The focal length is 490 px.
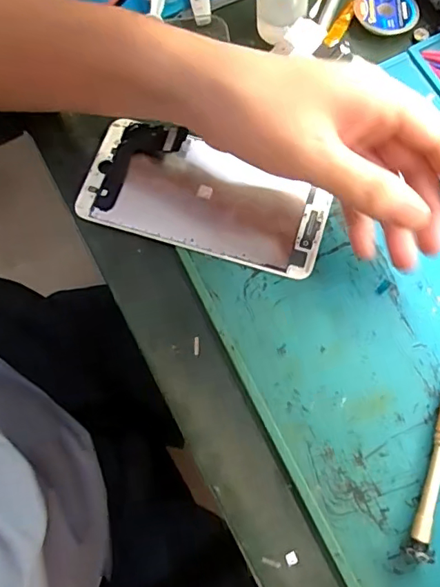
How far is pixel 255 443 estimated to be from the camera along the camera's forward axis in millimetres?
280

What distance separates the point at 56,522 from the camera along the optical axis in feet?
1.245

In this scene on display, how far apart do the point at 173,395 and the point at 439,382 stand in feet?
0.499

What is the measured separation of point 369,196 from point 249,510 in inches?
6.92

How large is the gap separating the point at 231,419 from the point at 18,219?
3.618ft

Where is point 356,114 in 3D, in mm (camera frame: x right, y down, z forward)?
(61, -80, 207)

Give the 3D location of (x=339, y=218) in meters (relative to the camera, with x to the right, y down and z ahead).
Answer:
(0.078, -0.049, 0.306)

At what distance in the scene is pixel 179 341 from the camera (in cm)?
29.9

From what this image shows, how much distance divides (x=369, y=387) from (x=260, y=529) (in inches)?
3.75

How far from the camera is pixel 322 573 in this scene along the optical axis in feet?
0.862

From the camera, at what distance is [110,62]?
0.799ft

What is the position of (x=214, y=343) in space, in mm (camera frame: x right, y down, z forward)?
(-1, 28, 297)

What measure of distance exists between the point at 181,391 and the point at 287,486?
7.8cm

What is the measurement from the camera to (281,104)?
8.03 inches

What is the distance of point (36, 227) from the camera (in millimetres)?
1244

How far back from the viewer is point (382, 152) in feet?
0.785

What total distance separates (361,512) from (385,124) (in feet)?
0.655

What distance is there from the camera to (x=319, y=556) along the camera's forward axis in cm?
26.4
